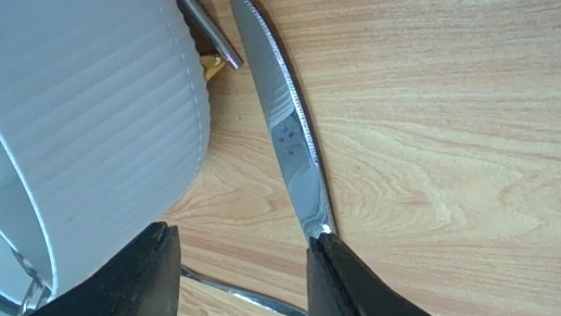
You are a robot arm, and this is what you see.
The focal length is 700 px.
Input: Does point x=7, y=47 or the silver knife at x=284, y=125 sit farther from the camera? Format: JSON
Output: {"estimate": "silver knife at x=284, y=125"}
Input: Any idea how far point x=435, y=291 is from the silver knife at x=284, y=125? Measure in millimeters. Format: JSON
Output: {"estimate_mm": 82}
Input: Has point x=150, y=137 got more than 400 mm of space between it and the camera? Format: JSON
Output: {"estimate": false}
Input: What's the camera depth reading for point x=239, y=199? Measure in millimeters. Format: JSON
Output: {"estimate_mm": 312}
Input: Let me check the distance from point x=156, y=305 to point x=282, y=88. Measure in millimeters. Format: JSON
Output: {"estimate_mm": 148}
Input: How much distance lies between point x=239, y=199 and point x=150, y=137, point to point? Measure in millimeters. Format: JSON
Output: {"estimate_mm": 82}
